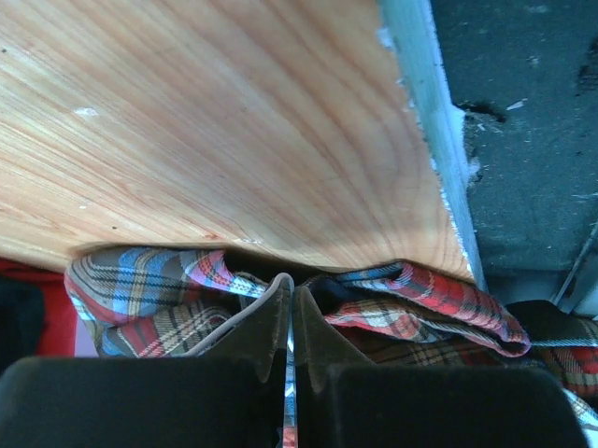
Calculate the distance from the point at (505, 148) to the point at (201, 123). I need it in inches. ~2.7 inches
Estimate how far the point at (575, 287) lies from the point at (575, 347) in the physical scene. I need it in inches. ~1.4 inches
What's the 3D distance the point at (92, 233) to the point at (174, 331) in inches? ~2.3 inches
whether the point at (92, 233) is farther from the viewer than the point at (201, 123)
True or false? true
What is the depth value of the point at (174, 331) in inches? ~7.3 inches
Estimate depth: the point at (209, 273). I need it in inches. ~6.4 inches
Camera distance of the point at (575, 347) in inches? ~7.3 inches
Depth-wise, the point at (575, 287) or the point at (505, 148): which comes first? the point at (505, 148)
